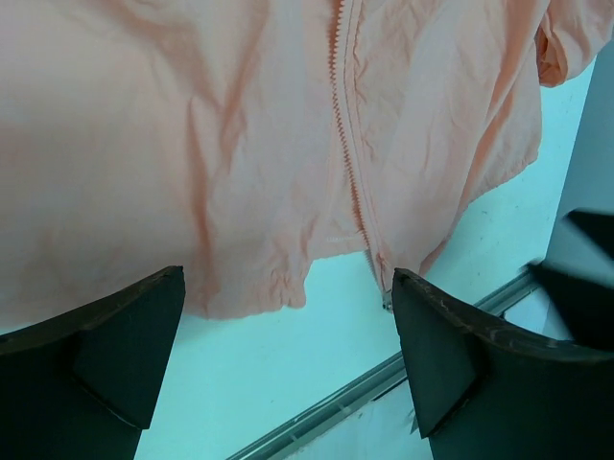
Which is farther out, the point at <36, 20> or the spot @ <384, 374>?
I'd go with the spot @ <384, 374>.
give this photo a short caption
zippered peach garment on a pale table
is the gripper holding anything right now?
no, the jaws look open and empty.
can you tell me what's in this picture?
a peach-coloured garment with a zipper is spread on a pale surface, with dark gripper parts in the foreground.
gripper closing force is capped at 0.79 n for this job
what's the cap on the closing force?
0.79 n
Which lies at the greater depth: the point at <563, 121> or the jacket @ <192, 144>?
The point at <563, 121>.
